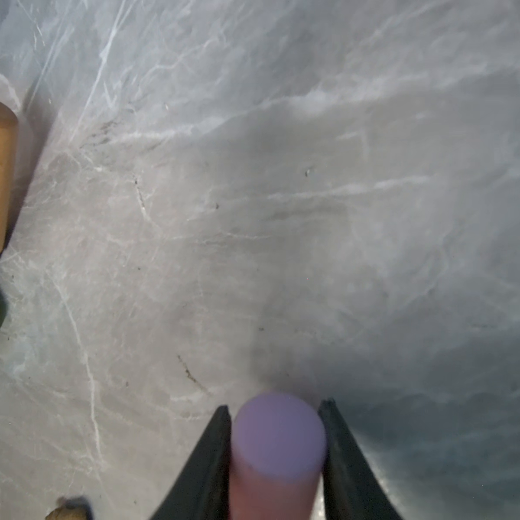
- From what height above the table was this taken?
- 100 millimetres.
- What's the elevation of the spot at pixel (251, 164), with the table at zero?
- 0 millimetres.
